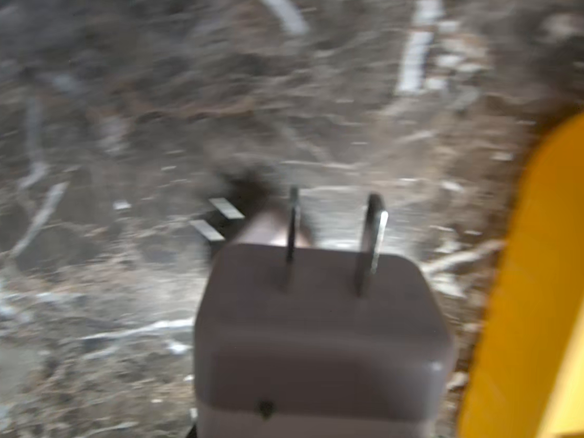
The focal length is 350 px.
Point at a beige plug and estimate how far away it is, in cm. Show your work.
Location: (317, 366)
Edges: (194, 357), (455, 357)
Size in pixels = 455 - 194 = 261 px
Actual size ≈ 4.3 cm
Depth = focal length × actual size / size in pixels = 350 × 4.3 / 261 = 5.8 cm
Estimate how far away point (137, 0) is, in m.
0.139
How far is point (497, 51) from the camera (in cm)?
16.3
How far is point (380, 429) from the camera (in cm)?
6.3
